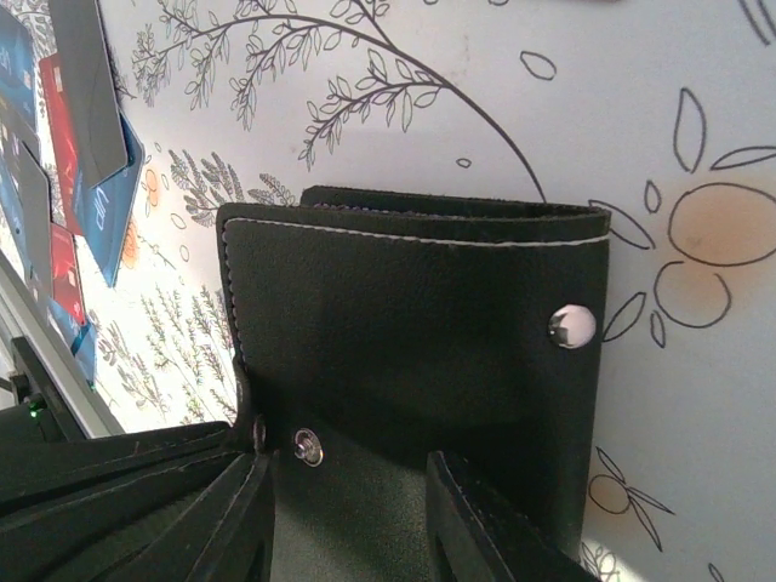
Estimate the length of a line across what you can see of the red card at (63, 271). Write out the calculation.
Actual span ≈ 5.5 cm
Edges: (56, 224), (70, 314)
Span in the image = √((70 − 56)² + (314 − 224)²) = 91 px
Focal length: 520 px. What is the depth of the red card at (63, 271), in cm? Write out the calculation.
Distance from the camera = focal length × actual span ÷ span in the image = 520 × 5.5 ÷ 91 = 31.4 cm
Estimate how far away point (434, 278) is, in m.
0.082
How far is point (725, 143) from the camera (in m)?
0.065
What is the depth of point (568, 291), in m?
0.074
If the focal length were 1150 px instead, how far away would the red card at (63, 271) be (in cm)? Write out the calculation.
Distance from the camera = focal length × actual span ÷ span in the image = 1150 × 5.5 ÷ 91 = 69.5 cm
